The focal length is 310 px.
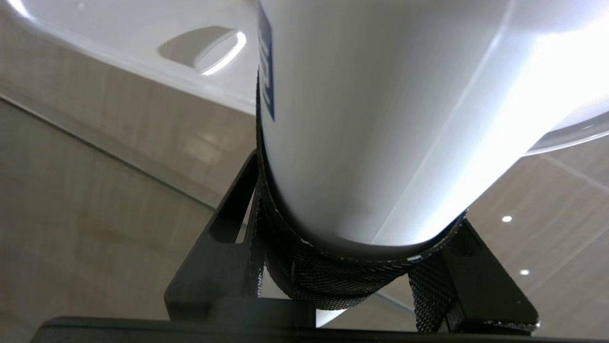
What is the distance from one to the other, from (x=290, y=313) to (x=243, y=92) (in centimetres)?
22.2

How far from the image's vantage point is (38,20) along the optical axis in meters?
0.230

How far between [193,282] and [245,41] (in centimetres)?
21.7

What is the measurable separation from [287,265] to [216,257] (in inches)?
0.94

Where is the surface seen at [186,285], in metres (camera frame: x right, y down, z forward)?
(-0.027, 0.027, 0.070)

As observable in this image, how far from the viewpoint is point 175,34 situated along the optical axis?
23.7 centimetres

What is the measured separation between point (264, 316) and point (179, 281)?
2.3 centimetres

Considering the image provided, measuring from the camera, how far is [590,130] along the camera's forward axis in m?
0.232

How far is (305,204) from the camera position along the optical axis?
0.070 m

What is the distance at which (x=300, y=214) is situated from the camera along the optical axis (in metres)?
0.073

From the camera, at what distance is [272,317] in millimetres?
62

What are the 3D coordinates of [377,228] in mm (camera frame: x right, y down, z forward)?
(17, 13, 67)

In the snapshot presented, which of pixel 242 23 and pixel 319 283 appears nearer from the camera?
pixel 319 283

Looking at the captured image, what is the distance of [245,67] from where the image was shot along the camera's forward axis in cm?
25.0

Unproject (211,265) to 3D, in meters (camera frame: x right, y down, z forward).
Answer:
(-0.023, 0.023, 0.075)

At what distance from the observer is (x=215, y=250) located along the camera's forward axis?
0.078 meters

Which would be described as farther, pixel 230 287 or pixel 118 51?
pixel 118 51

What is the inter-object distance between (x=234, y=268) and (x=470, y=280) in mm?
59

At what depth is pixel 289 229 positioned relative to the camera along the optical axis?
78 millimetres

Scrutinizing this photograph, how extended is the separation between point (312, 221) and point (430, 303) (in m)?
0.043

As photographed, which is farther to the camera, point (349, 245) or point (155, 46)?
point (155, 46)
